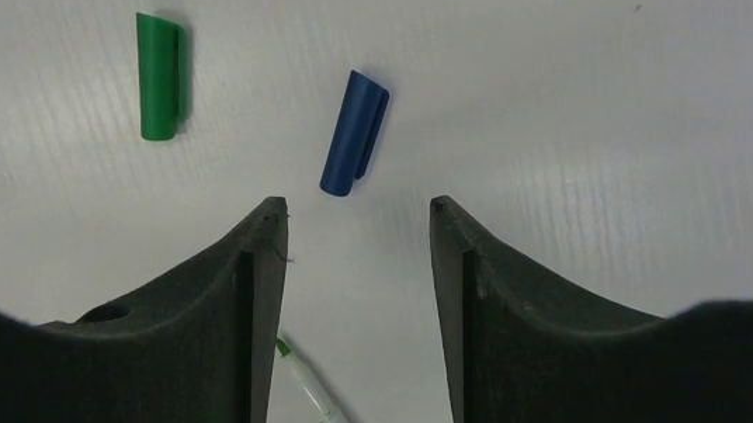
If the image were rotated 180 degrees in its own plane, which side of the small blue pen cap @ (x=363, y=107) would the green cap @ (x=160, y=37) be on, left or right?
=> right
If some code reports x(the small blue pen cap @ (x=363, y=107)) < x(the green cap @ (x=160, y=37)) for this photo, which way across the image, left or right, does its x-axis run?
=> left
